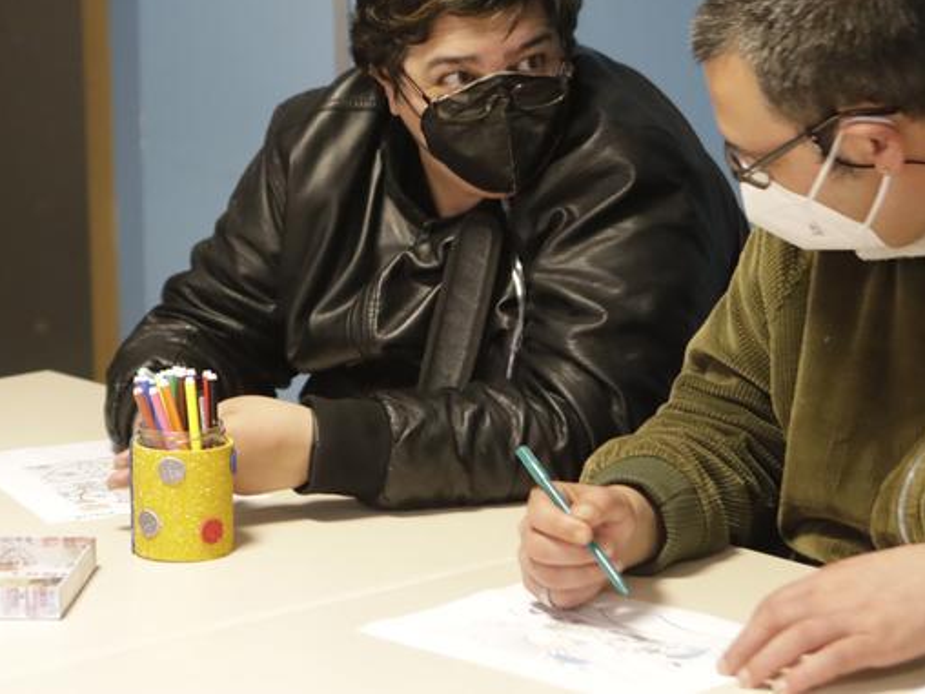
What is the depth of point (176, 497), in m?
2.13
